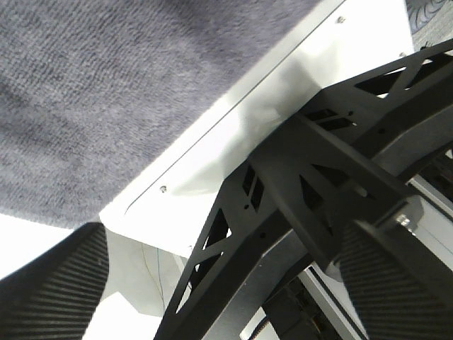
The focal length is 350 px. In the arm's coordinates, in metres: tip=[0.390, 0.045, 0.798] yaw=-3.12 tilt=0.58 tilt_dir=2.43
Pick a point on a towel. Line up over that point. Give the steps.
Towel: at (107, 92)
Where the gripper would land: (163, 135)
Error right in the picture ≈ -0.020 m
Error up in the picture ≈ 0.029 m
Picture right, in the arm's axes = (cos(yaw), sin(yaw)) = (cos(-3.12), sin(-3.12)) = (-1.000, -0.022)
Picture up, in the arm's axes = (-sin(yaw), cos(yaw)) = (0.022, -1.000)
Move = error right × picture right + error up × picture up = -0.020 × (-1.000, -0.022) + 0.029 × (0.022, -1.000) = (0.021, -0.029) m
New position = tip + move = (0.390, 0.045) + (0.021, -0.029) = (0.411, 0.016) m
Distance to move = √(0.021² + (-0.029)²) = 0.036 m
Lined up before the move (within 0.02 m)? 0.036 ≥ 0.02, so no
